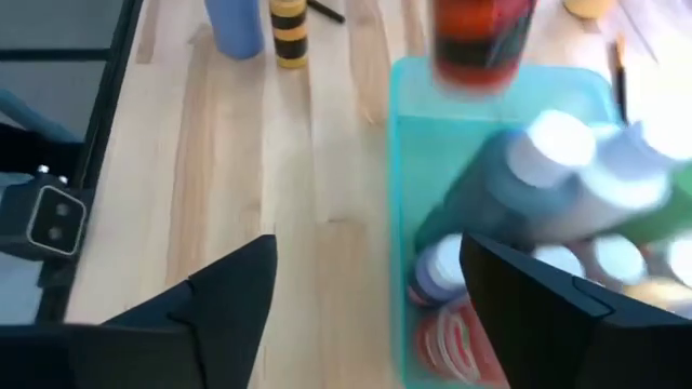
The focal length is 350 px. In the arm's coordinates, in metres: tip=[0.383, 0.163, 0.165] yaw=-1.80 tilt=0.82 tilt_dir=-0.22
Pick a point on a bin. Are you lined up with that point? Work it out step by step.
Bin: pixel (443, 141)
Where the gripper would land if it went straight down: (360, 319)
Offset right in the image ≈ 0.084 m
Offset up in the image ≈ 0.163 m
Image right, in the arm's axes = (cos(yaw), sin(yaw)) = (cos(-1.80), sin(-1.80)) = (-0.227, -0.974)
Image up, in the arm's axes = (-sin(yaw), cos(yaw)) = (0.974, -0.227)
Move = offset right * image right + offset up * image up = 0.084 * (-0.227, -0.974) + 0.163 * (0.974, -0.227) = (0.140, -0.119) m
Goal = tip + move = (0.383, 0.163) + (0.140, -0.119) = (0.523, 0.044) m
Length of the move = sqrt(0.140^2 + (-0.119)^2) = 0.184 m
Lined up (within 0.02 m)? 0.184 >= 0.02, so no
